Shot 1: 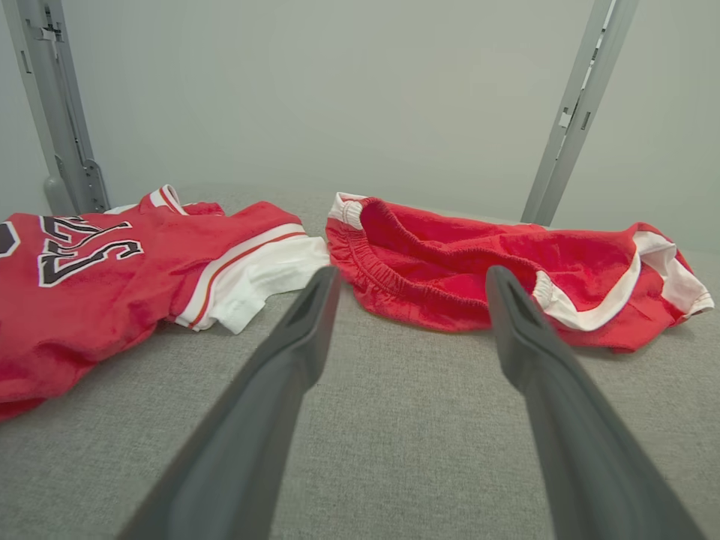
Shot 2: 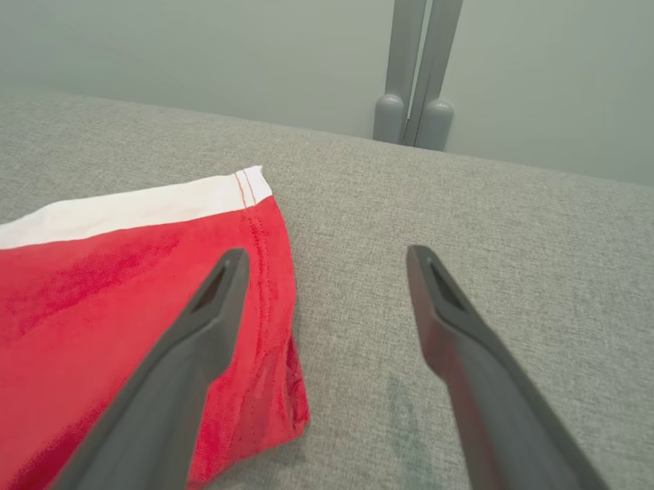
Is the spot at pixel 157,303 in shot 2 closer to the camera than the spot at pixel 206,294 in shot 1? yes
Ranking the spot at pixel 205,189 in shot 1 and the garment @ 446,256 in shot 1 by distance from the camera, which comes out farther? the spot at pixel 205,189 in shot 1
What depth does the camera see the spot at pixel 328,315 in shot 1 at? 0.091m
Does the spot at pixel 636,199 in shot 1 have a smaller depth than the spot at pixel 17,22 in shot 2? no
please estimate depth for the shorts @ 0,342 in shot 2 0.165m
